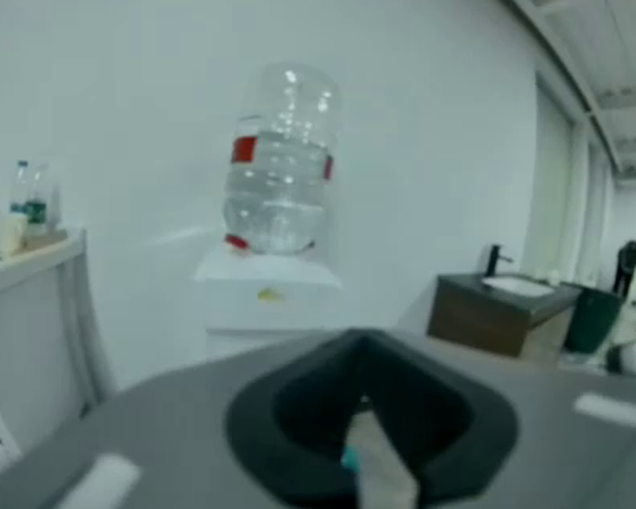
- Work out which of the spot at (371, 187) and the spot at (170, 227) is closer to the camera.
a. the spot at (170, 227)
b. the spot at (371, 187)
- a
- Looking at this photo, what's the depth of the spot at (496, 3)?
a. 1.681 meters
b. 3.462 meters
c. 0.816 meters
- c
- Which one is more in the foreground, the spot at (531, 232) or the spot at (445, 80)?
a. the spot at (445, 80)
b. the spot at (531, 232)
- a
